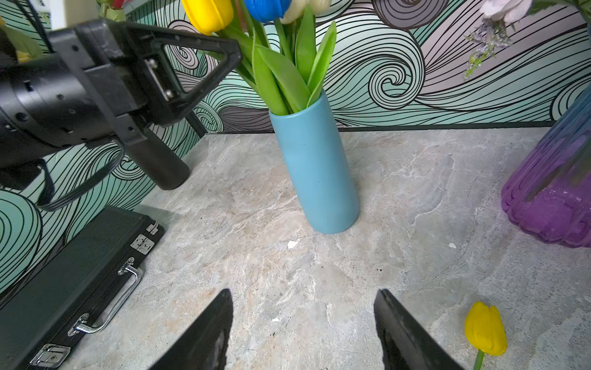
Any idea how wide the blue vase located at (308, 137) is, in cm? No need to be exact. Don't use digits.
eight centimetres
Please report the distance between the lens and the purple vase located at (530, 189). In cm, please. No need to be exact. Don't use digits.
twenty-six centimetres
Please report the distance between the lens and the yellow tulip located at (210, 14). In cm, please. No need to be exact. Don't use digits.
sixteen centimetres
Does the black case located at (74, 287) or the blue vase located at (308, 137) sit farther from the camera?
the black case
